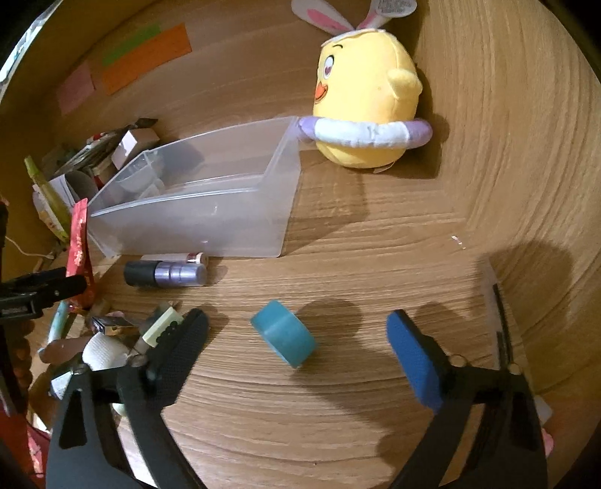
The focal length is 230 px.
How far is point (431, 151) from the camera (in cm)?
23.4
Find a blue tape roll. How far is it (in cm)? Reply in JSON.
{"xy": [284, 333], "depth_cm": 11.2}
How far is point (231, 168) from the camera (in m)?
0.306
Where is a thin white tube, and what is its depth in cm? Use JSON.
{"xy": [176, 257], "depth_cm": 19.6}
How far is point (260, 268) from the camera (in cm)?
19.2
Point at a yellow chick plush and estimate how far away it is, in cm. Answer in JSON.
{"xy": [366, 101], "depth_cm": 18.0}
